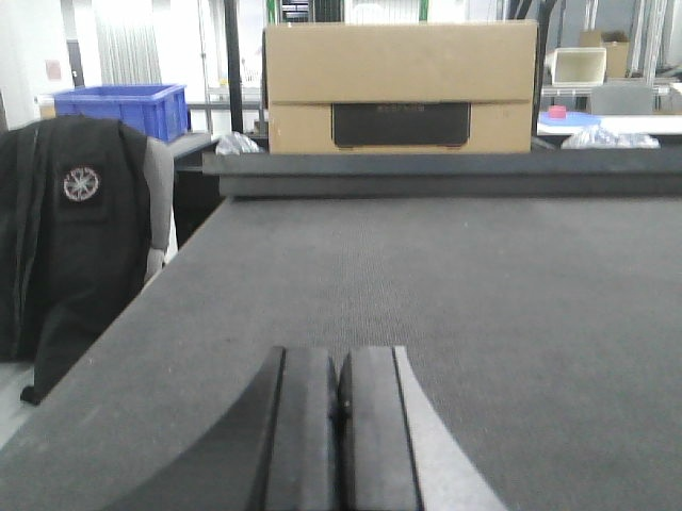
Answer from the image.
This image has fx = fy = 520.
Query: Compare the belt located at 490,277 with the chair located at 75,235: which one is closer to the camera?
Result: belt
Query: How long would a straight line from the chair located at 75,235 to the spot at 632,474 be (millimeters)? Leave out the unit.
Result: 963
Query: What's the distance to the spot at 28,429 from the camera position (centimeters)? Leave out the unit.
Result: 36.9
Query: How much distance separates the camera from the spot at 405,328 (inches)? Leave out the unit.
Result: 19.3
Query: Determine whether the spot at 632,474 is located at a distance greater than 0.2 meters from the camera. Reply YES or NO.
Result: YES
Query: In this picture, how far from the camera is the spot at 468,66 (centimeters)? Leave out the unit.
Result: 88.2
